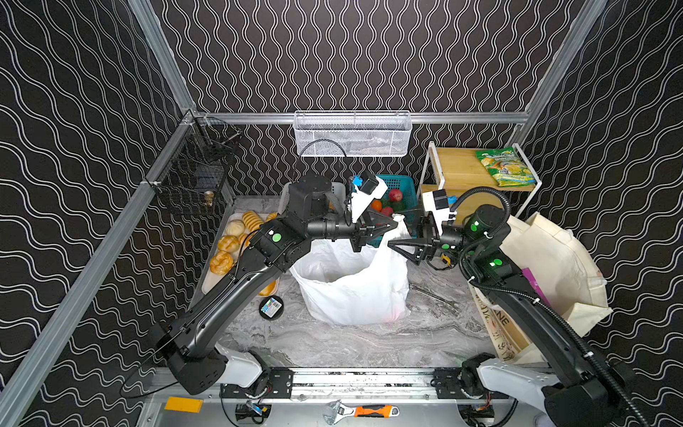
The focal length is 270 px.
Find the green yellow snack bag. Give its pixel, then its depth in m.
(508, 169), 0.800 m
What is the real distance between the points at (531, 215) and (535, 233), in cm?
5.3
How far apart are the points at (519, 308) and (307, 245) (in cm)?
39.8
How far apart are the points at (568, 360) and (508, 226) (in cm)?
22.9
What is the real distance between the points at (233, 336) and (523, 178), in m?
1.019
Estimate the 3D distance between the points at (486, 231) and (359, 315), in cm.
44.9
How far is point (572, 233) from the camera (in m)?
0.746
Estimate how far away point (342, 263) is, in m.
0.842
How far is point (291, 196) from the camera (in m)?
0.446
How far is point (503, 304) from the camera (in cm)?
50.8
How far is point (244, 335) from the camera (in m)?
0.849
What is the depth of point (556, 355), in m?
0.432
